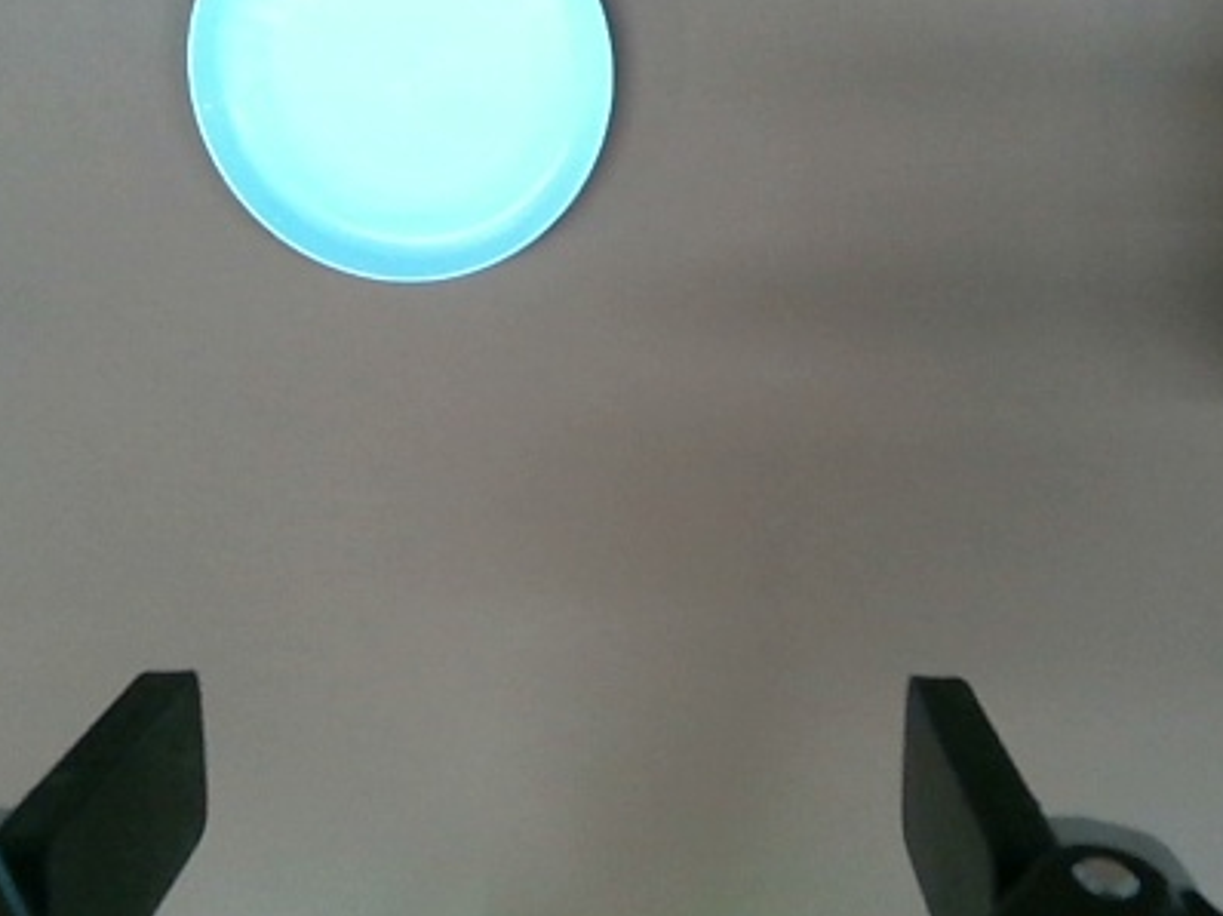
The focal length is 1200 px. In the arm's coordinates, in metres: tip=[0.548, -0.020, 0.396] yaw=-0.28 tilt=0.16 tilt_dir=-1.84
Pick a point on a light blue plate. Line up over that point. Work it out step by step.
Light blue plate: at (394, 35)
Spot straight below the gripper: (602, 218)
Error right in the picture ≈ -0.089 m
Error up in the picture ≈ 0.086 m
Picture right, in the arm's axes = (cos(yaw), sin(yaw)) = (cos(-0.28), sin(-0.28)) = (0.961, -0.276)
Picture up, in the arm's axes = (-sin(yaw), cos(yaw)) = (0.276, 0.961)
Move = error right × picture right + error up × picture up = -0.089 × (0.961, -0.276) + 0.086 × (0.276, 0.961) = (-0.062, 0.107) m
Target = tip + move = (0.548, -0.020) + (-0.062, 0.107) = (0.486, 0.087) m
Distance to move = √((-0.062)² + 0.107²) = 0.124 m
Lined up before the move (within 0.02 m)? 0.124 ≥ 0.02, so no
